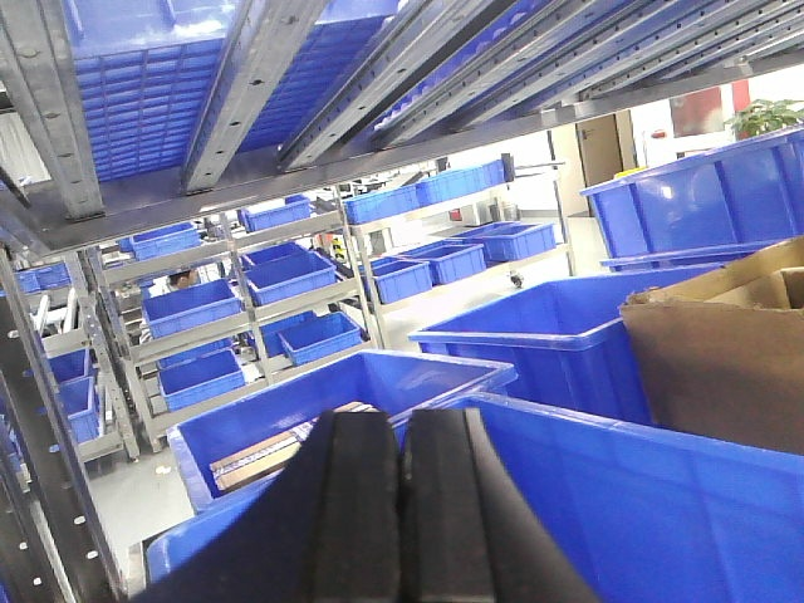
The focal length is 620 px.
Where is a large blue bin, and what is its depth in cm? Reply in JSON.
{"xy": [735, 194], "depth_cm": 100.0}
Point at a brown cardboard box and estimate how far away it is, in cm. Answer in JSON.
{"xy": [719, 336], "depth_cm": 58.8}
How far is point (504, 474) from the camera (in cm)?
9.3
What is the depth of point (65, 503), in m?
0.74
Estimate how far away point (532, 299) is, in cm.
120.4
